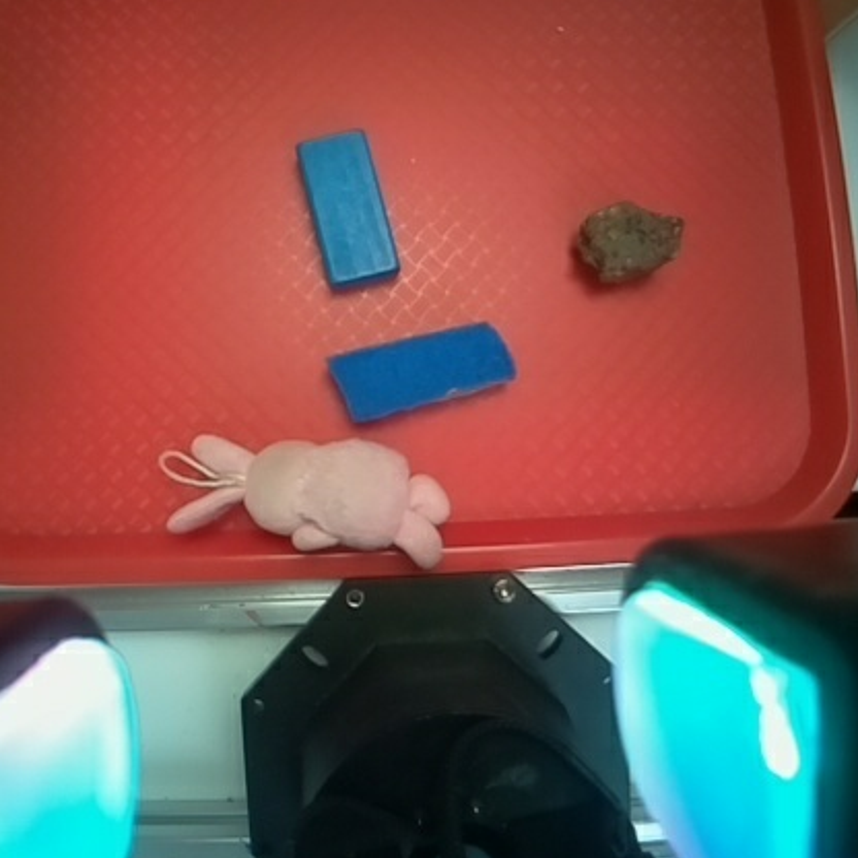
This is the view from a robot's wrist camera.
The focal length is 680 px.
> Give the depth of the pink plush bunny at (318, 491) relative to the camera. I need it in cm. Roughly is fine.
25
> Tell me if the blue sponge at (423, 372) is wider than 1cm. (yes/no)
Yes
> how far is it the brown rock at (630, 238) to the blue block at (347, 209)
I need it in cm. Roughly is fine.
12
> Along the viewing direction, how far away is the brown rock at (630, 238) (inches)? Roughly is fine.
11
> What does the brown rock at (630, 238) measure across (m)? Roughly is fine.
0.04
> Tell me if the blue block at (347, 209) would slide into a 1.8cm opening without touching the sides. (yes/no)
No
